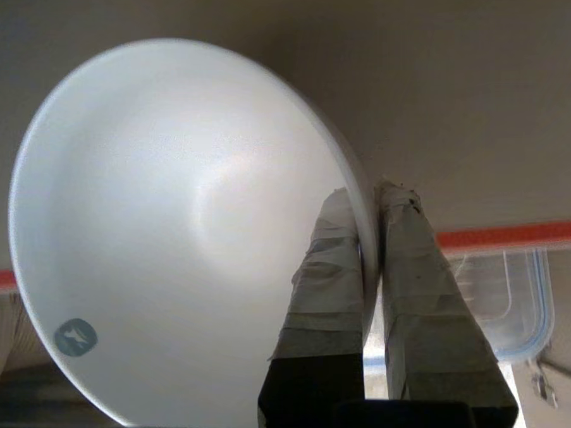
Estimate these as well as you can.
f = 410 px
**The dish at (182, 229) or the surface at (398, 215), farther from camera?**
the dish at (182, 229)

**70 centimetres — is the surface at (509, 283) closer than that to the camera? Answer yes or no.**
yes

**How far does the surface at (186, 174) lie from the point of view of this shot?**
16.6 centimetres

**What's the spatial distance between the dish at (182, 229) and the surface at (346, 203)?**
8.4 centimetres

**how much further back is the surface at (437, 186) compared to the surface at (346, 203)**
5.8 centimetres

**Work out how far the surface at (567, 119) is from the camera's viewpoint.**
16.3 centimetres

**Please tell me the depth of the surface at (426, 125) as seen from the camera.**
17.9 centimetres

